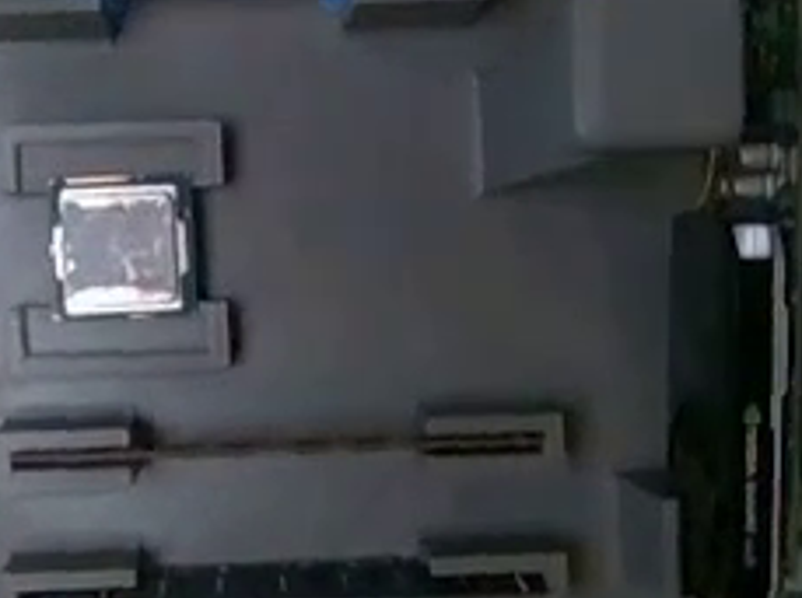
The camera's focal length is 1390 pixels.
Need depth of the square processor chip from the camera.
355 millimeters or so.
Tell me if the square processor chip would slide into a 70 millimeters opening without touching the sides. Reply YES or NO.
YES.
